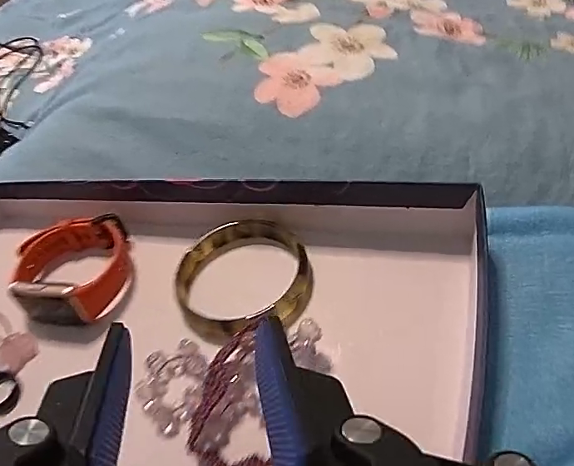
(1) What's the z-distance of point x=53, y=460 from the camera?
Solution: 7.1 cm.
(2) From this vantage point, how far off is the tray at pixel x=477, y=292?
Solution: 18.1 cm.
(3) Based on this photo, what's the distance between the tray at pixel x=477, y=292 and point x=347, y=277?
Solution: 6.1 cm.
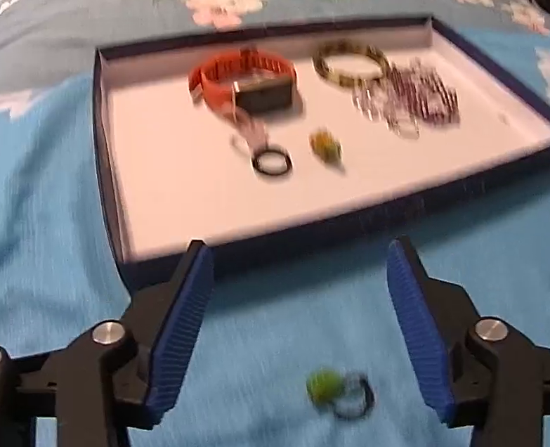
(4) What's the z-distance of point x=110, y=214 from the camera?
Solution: 18.1 cm.
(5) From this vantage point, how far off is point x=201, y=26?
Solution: 47.6 cm.
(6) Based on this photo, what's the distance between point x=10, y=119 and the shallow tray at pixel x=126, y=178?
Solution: 11.1 cm.
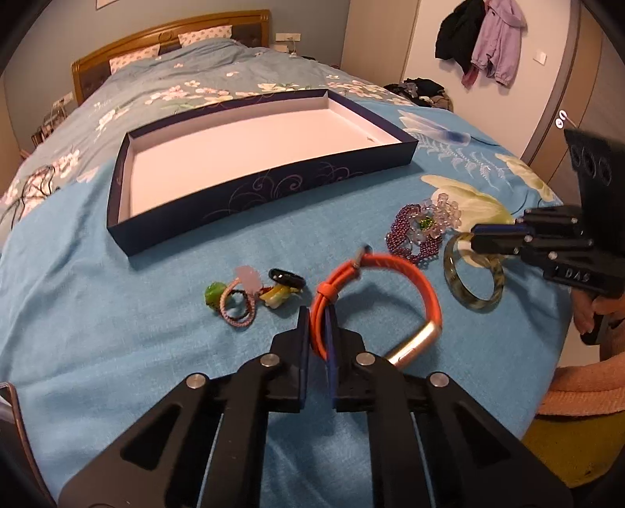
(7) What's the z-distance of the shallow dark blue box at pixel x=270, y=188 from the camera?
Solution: 17.4 cm.
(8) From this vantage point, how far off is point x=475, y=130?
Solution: 41.2 cm.
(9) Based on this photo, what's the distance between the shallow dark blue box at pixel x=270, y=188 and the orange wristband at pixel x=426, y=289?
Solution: 12.8 cm.
